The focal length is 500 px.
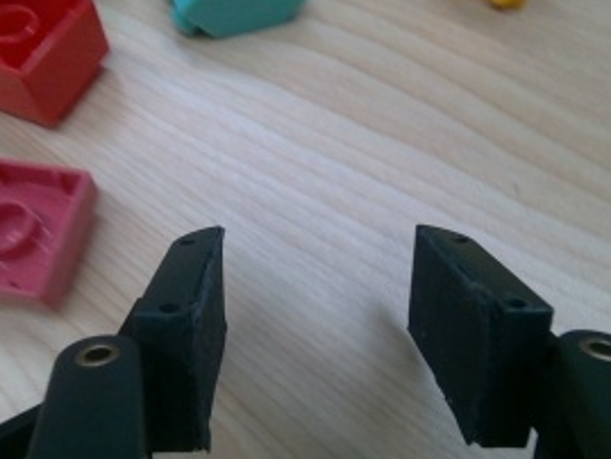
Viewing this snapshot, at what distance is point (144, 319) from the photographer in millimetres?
66

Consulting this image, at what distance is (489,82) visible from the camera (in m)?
0.155

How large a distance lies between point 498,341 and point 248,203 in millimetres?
77

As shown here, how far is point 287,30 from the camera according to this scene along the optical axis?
0.529 ft

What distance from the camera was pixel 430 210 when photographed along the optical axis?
132 millimetres

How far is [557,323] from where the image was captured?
0.392ft

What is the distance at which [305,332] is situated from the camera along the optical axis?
11.4 cm

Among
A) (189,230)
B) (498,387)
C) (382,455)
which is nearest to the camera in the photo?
(498,387)

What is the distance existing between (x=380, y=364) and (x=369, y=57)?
9.6 centimetres

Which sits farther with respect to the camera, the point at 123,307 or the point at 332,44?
the point at 332,44

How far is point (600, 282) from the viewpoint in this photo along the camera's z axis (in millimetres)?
125

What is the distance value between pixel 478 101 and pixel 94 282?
0.394 ft

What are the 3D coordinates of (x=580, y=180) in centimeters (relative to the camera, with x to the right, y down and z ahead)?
(7.5, -1.3, 14.0)

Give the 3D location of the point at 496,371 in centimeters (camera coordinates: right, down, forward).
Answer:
(2.6, 2.0, 7.0)

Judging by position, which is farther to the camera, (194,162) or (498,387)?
(194,162)

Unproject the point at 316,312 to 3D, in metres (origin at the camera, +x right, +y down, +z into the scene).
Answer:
(0.002, 0.020, 0.117)

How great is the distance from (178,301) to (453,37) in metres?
0.137

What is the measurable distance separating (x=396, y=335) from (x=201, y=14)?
0.108 metres

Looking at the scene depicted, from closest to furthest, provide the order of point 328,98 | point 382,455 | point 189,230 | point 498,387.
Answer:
point 498,387
point 382,455
point 189,230
point 328,98

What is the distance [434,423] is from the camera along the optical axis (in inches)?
4.20

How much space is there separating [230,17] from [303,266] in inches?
3.28

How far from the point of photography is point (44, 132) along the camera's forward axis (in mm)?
136

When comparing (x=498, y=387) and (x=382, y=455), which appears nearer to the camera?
(x=498, y=387)
